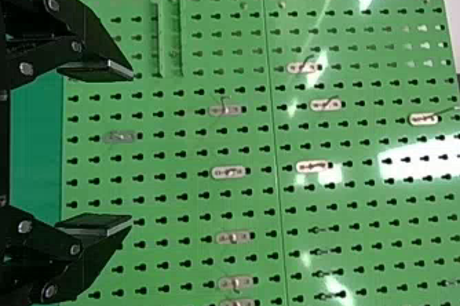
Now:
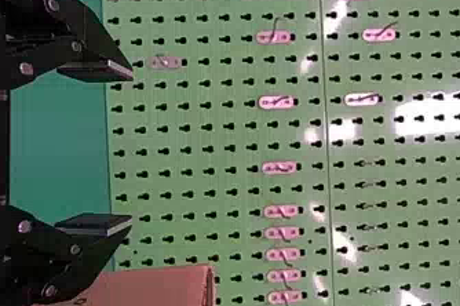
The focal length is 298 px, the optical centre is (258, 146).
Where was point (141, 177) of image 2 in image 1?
hidden
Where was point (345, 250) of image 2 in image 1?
out of view
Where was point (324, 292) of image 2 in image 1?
out of view
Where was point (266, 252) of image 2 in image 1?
out of view
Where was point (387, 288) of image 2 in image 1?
out of view
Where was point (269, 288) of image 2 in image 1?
out of view
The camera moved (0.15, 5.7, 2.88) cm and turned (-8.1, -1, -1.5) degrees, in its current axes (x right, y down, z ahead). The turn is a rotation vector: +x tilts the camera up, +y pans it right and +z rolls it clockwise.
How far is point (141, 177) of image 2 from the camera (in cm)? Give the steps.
Match in image 1: hidden, so can't triangulate
Depth ≈ 70.8 cm
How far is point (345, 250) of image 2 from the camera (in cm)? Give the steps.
Match in image 1: out of view, so can't triangulate
Depth ≈ 73.2 cm
